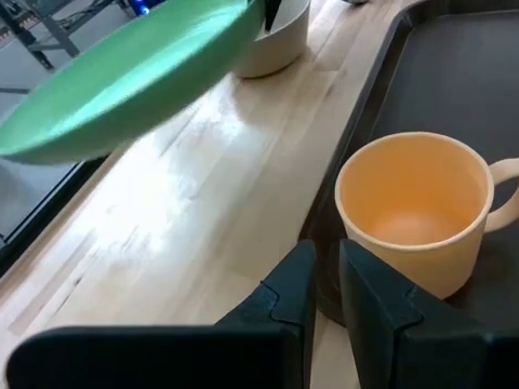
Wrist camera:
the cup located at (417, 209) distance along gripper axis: 14.3 centimetres
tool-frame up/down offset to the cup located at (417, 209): 4.1 centimetres down
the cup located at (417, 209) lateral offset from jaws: 7.7 centimetres right
